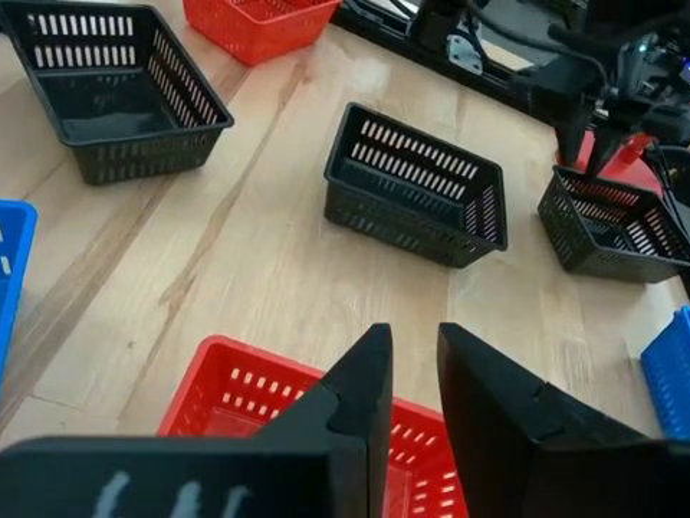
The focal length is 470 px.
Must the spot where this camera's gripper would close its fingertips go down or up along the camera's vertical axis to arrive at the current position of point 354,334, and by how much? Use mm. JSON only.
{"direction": "down", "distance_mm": 33}

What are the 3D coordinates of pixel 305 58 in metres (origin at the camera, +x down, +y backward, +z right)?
(-0.225, -0.529, -0.044)

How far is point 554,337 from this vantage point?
0.393m

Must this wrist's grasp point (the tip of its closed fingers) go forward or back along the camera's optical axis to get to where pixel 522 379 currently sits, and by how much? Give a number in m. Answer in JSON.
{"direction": "back", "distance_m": 0.034}

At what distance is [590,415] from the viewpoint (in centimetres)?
6.2

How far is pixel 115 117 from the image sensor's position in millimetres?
377

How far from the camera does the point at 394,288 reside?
366mm

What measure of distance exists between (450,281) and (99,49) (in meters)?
0.345

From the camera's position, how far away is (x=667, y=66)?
3060 mm

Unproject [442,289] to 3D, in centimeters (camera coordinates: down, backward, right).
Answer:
(2.6, -38.2, 8.0)

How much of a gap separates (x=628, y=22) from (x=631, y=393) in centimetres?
30.6

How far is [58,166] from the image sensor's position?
0.333 metres

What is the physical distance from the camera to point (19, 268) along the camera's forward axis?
22.3 centimetres

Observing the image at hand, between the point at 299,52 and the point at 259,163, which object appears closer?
the point at 259,163

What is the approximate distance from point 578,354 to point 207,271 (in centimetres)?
30.9

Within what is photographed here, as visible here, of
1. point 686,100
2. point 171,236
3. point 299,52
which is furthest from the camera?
point 299,52

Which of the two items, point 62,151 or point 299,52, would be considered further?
point 299,52

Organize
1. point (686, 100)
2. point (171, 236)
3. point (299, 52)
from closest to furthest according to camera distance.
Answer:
point (171, 236) < point (686, 100) < point (299, 52)

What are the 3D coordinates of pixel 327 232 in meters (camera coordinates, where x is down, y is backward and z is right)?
(-0.021, -0.379, -0.014)

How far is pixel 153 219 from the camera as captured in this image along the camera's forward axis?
0.332 meters

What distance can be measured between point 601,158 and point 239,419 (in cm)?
40.9

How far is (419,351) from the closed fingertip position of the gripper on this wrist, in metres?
0.237

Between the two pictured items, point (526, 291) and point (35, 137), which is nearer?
point (35, 137)

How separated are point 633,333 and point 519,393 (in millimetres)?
442

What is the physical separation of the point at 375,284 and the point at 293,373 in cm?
14.6

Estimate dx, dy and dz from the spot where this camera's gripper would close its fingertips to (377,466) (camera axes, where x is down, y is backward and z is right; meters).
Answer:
(0.009, 0.045, -0.012)

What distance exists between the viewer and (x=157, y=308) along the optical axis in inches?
11.55
